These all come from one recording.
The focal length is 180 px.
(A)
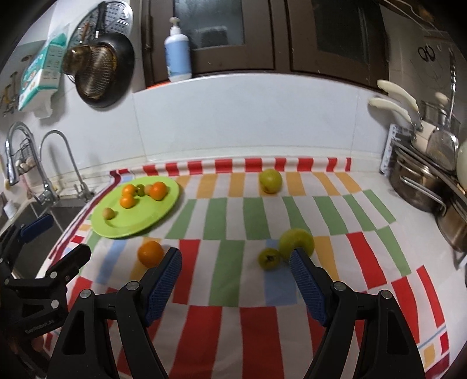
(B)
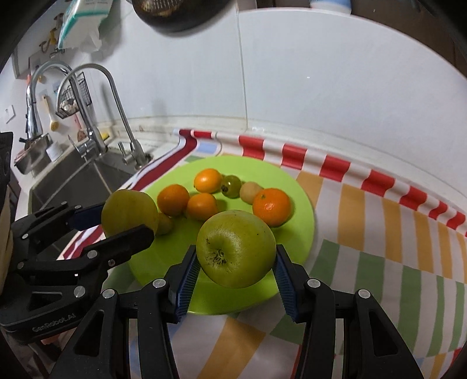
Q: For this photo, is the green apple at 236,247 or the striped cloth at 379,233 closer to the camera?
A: The green apple.
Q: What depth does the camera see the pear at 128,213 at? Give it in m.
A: 0.114 metres.
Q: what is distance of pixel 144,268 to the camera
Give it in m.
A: 0.158 metres.
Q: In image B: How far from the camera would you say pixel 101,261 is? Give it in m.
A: 0.077 metres.
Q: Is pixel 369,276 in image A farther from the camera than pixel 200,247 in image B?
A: Yes.
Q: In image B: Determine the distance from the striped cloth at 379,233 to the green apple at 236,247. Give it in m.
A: 0.199 metres.
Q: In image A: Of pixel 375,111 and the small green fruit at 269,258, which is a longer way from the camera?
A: Pixel 375,111.
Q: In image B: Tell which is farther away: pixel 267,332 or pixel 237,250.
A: Pixel 267,332.
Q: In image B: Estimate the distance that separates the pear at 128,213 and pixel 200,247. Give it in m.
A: 0.060 metres.
